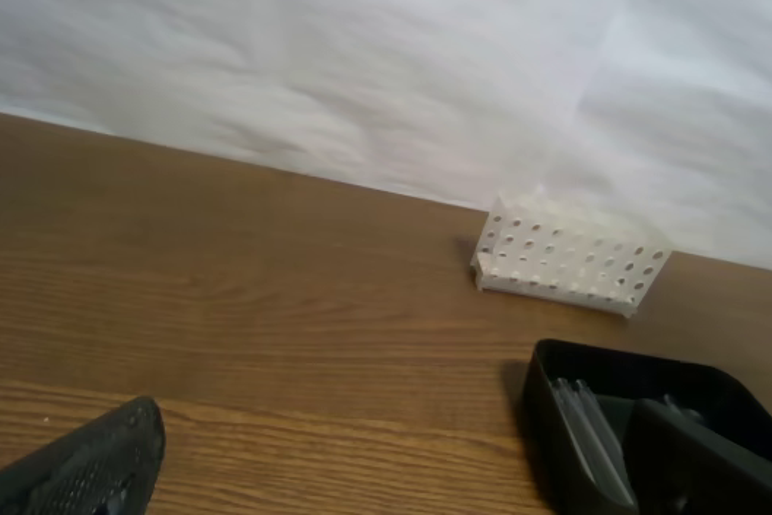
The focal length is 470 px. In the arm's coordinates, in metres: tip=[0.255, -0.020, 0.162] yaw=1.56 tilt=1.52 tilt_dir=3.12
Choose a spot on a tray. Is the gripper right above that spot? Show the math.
Tray: pixel (539, 419)
Where the gripper would land: below the picture
Error right in the picture ≈ 0.140 m
Error up in the picture ≈ 0.167 m
Picture right, in the arm's axes = (cos(yaw), sin(yaw)) = (cos(1.56), sin(1.56)) = (0.011, 1.000)
Picture up, in the arm's axes = (-sin(yaw), cos(yaw)) = (-1.000, 0.011)
Move = error right × picture right + error up × picture up = 0.140 × (0.011, 1.000) + 0.167 × (-1.000, 0.011) = (-0.165, 0.142) m
Target = tip + move = (0.255, -0.020) + (-0.165, 0.142) = (0.090, 0.122) m
Distance to move = √((-0.165)² + 0.142²) = 0.218 m
Lined up (within 0.02 m)? 0.218 ≥ 0.02, so no
